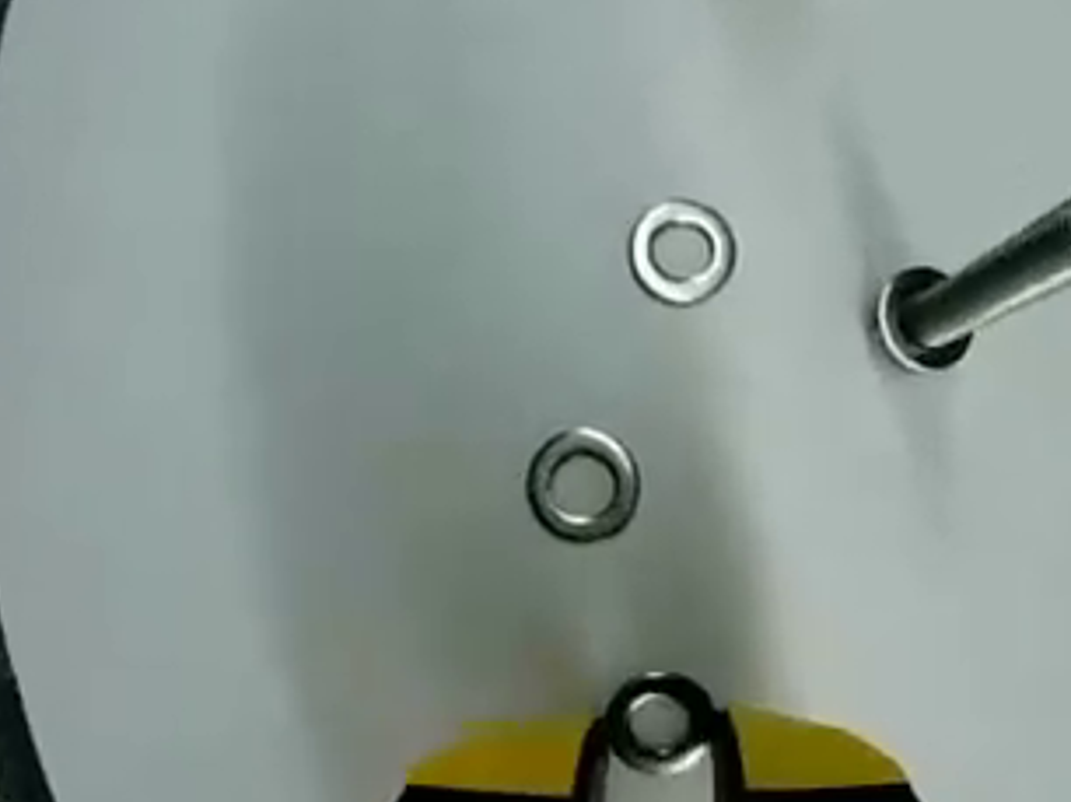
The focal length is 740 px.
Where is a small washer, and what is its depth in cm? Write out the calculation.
Location: (680, 215)
Edges: (631, 253), (733, 253)
Apparent size = 733 - 631 = 102 px
Physical size ~ 1.8 cm
Depth = focal length * physical size / apparent size = 740 * 1.8 / 102 = 13.1 cm
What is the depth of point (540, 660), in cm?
12.0
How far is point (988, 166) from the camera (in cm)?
13.4
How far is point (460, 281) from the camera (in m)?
0.13
